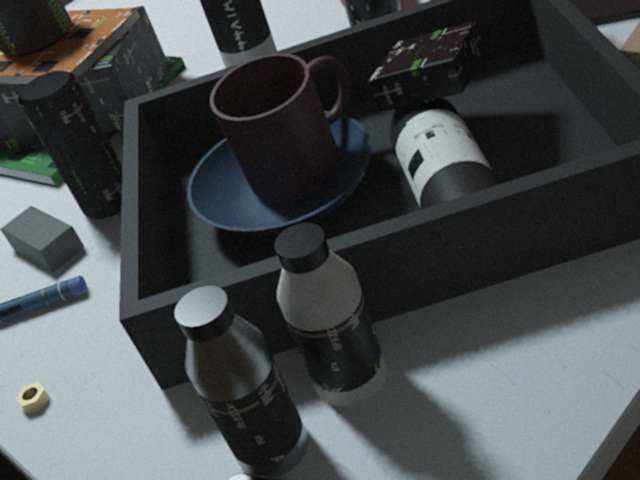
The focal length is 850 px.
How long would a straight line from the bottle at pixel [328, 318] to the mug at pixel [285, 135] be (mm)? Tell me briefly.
Best guess: 210 mm.
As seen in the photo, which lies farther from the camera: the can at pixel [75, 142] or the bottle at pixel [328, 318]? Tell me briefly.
The can is further.
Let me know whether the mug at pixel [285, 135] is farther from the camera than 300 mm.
yes
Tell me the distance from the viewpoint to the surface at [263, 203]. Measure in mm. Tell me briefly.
733 mm, roughly.
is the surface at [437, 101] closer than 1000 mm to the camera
yes
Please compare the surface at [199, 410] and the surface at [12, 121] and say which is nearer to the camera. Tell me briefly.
Should be the surface at [199, 410].
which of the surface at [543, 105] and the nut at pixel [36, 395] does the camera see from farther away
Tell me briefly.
The surface at [543, 105] is the farther one.
